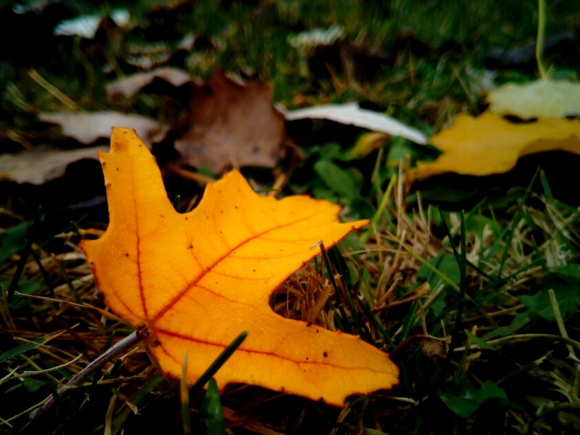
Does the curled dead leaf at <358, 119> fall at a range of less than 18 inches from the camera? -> yes
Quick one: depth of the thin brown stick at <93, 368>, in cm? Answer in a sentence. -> From the viewpoint of this photo, the thin brown stick at <93, 368> is 10.3 centimeters away.
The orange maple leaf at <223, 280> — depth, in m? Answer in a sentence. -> Measured from the camera, the orange maple leaf at <223, 280> is 0.111 meters away.
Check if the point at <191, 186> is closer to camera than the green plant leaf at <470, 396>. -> no
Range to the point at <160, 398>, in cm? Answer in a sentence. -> The depth of the point at <160, 398> is 11.3 centimeters.
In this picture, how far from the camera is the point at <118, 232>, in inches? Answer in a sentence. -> Along the camera's viewing axis, the point at <118, 232> is 4.2 inches out.
